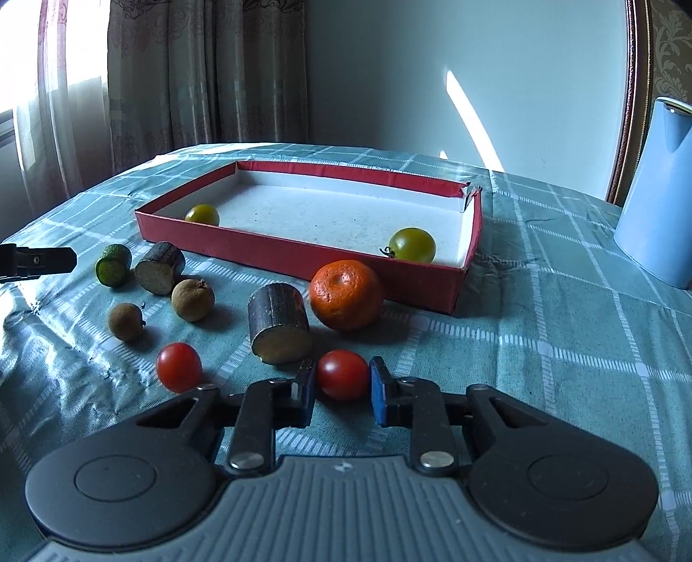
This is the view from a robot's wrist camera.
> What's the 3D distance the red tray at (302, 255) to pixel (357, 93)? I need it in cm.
116.0 cm.
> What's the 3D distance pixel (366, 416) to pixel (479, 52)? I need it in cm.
111.7 cm.
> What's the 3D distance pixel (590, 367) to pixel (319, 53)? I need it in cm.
141.5 cm.
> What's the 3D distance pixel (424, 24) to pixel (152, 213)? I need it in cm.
109.1 cm.
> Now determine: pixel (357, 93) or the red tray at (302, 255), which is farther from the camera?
Pixel (357, 93).
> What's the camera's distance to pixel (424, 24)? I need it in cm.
81.3 cm.
